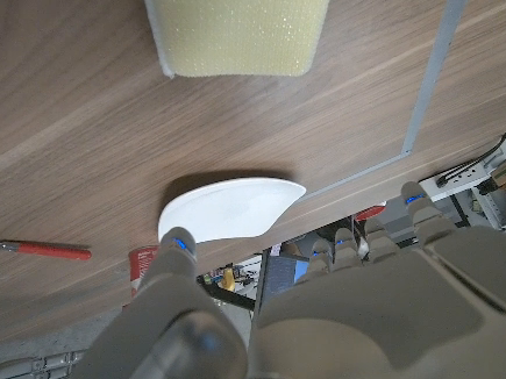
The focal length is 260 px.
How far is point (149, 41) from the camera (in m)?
0.166
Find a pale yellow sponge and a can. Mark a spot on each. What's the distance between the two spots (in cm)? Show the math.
Pale yellow sponge: at (234, 27), depth ≈ 15.6 cm
Can: at (143, 255), depth ≈ 46.7 cm
Difference across the image ≈ 28.7 cm
Depth difference = 46.7 - 15.6 = 31.1 cm
Straight-line distance = sqrt(difference across the image^2 + depth difference^2) = sqrt(28.7^2 + 31.1^2) = 42.3 cm
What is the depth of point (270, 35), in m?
0.164
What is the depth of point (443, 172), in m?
0.619
